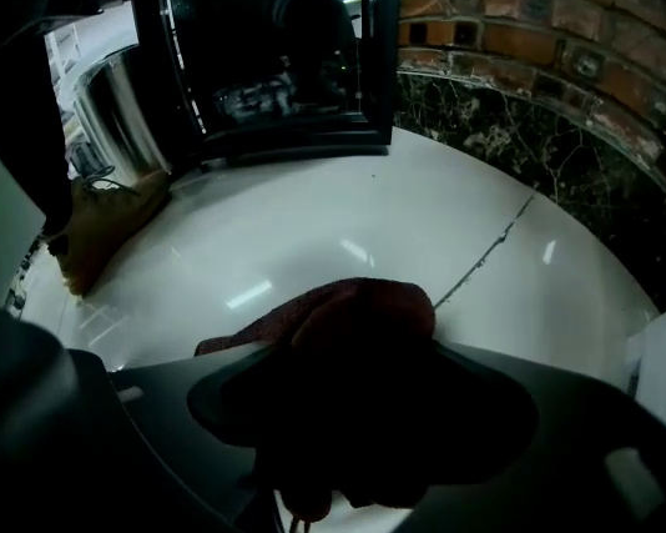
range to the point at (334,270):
15 centimetres
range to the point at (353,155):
27 centimetres
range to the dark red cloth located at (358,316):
9 centimetres
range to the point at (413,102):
27 centimetres
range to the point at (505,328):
10 centimetres
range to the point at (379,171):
23 centimetres
